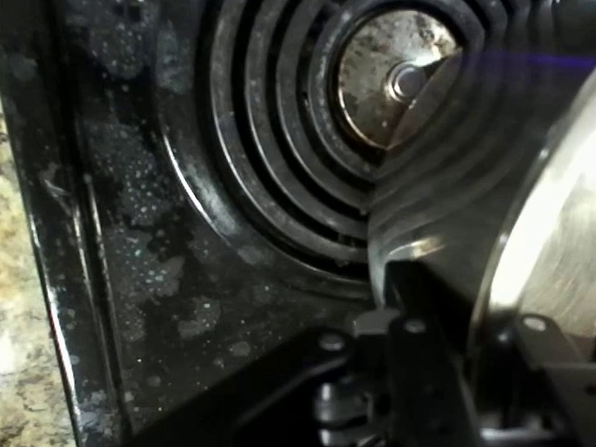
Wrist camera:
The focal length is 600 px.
What distance is the spot at (x=277, y=135) from the camera at? Reply in plain English.

The range from the camera to the spot at (x=277, y=135) is 0.232 metres.

Depth comparison between the spot at (x=404, y=319) and the spot at (x=392, y=382): which is farther? Reply in plain English.

Of the pair the spot at (x=404, y=319) and the spot at (x=392, y=382), the one farther out is the spot at (x=404, y=319).

Which is the more faraway one, the spot at (x=304, y=35) or the spot at (x=363, y=363)? Reply in plain English.

Checking the spot at (x=304, y=35) against the spot at (x=363, y=363), the farther from the camera turns out to be the spot at (x=304, y=35).

Give the 3D distance separating the spot at (x=363, y=363) and the spot at (x=404, y=319). Reply in plain English.

The vector from the spot at (x=363, y=363) to the spot at (x=404, y=319) has a length of 0.016 metres.

